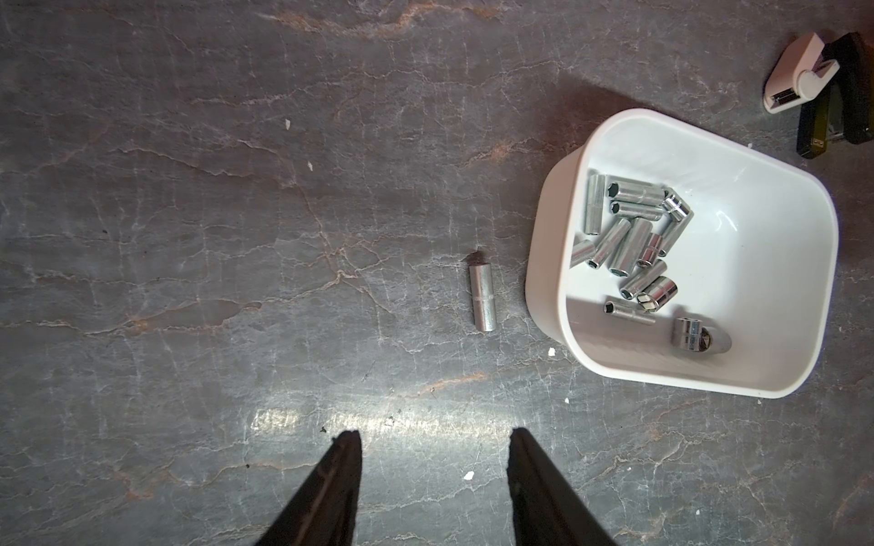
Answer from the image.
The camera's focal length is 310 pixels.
1. How much more forward travel do the fingers need to be level with the small shiny metal socket at <611, 240>?
Roughly 7.2 inches ahead of the tips.
2. Tell me if the small shiny metal socket at <611, 240> is further right than the fingers. (yes/no)
yes
3. distance left right from fingers to the white storage box at <751, 258>?
11.9 inches to the right.
4. Is the white storage box at <751, 258> beyond where the jaws end up after a 10 inches advance along their pointing direction? (yes/no)
no
